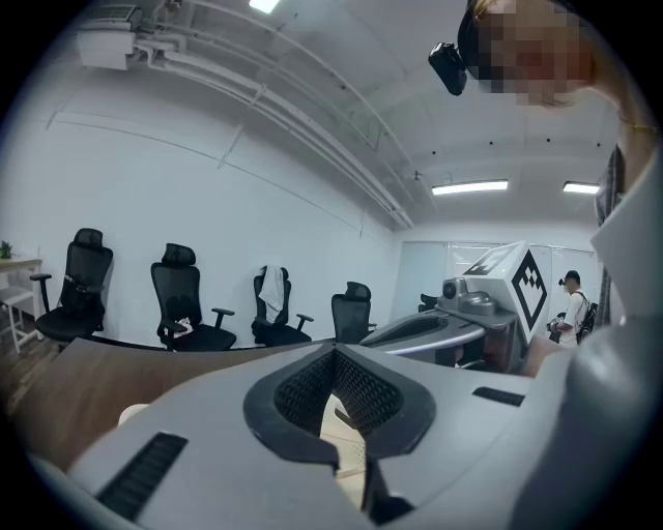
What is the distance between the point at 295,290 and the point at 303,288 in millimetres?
113

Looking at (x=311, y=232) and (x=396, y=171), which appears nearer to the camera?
(x=311, y=232)

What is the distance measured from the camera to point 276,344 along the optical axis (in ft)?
4.408

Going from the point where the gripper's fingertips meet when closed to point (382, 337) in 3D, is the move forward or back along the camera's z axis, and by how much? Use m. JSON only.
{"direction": "forward", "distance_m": 0.039}

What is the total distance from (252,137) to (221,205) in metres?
1.002

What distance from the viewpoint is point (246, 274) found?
164.3cm

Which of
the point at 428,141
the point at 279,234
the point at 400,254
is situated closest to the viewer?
the point at 279,234

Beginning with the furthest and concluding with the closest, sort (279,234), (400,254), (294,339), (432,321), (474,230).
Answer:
(400,254)
(474,230)
(279,234)
(294,339)
(432,321)

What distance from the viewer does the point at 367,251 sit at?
3.096 metres

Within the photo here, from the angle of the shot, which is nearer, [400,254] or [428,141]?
[428,141]

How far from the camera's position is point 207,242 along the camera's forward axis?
53.49 inches

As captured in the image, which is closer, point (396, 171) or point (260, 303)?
point (260, 303)

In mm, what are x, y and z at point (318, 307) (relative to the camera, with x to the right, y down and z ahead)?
(-195, 624, 2321)

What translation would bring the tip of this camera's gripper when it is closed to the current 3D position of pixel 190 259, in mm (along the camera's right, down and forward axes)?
(-1343, -126, 1075)

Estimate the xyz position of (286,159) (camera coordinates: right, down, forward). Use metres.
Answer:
(-0.617, -1.474, 1.863)

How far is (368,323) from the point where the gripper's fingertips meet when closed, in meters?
1.514

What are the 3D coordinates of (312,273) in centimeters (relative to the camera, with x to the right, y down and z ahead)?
(-27.5, 10.0, 223.9)

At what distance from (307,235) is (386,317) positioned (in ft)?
9.272

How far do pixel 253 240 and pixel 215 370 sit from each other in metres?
1.523

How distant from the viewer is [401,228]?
3.754 meters

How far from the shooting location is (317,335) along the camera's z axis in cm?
230.3

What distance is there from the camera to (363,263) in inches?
118.51

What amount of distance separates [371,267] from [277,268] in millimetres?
2046

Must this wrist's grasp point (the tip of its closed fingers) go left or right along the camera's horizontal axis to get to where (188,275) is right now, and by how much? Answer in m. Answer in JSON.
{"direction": "left", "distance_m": 1.366}

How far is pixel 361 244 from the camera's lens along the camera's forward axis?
296.8cm

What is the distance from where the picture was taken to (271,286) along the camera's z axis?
1699 millimetres

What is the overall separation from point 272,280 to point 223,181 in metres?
1.243
